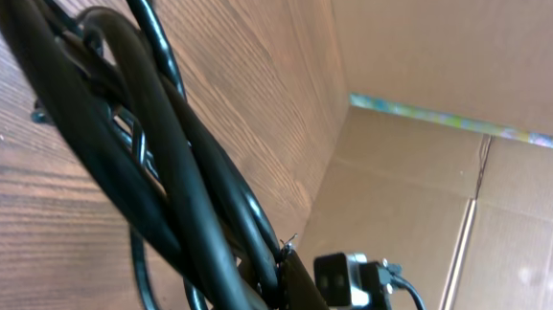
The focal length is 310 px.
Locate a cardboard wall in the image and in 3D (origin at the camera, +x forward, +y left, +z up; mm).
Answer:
[428, 57], at (761, -375, 240)

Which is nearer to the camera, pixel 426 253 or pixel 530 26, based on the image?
pixel 530 26

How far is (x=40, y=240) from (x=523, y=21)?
0.80 metres

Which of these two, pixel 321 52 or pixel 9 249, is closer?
pixel 9 249

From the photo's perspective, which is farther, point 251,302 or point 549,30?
point 549,30

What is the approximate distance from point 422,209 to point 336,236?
0.27 metres

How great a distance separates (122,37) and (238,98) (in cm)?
41.4

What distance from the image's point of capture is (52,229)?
273 millimetres

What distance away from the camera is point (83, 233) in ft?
0.99

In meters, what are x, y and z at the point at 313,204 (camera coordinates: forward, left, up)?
(1.029, -0.123, -0.162)

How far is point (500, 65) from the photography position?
2.272ft

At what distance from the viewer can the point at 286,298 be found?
0.209 feet

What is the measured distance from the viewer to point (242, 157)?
537 millimetres

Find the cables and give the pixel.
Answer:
[160,152]

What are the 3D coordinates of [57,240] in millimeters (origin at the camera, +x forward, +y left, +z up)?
(280, 199, -78)

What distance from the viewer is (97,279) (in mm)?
330

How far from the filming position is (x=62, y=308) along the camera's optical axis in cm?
30.4

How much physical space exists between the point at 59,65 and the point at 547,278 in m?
1.09

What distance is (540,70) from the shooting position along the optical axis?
66.2cm
